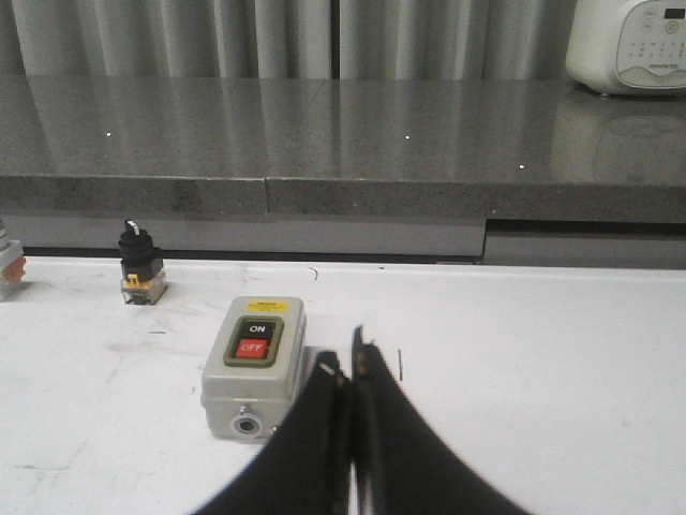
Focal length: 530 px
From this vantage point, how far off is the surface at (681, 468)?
12.6 inches
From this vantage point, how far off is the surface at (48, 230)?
22.5 inches
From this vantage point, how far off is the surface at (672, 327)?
17.8 inches
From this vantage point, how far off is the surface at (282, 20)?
41.3 inches
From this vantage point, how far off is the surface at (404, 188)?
20.2 inches
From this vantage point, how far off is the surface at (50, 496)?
12.1 inches
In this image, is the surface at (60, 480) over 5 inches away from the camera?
yep
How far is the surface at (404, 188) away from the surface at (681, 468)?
12.0 inches
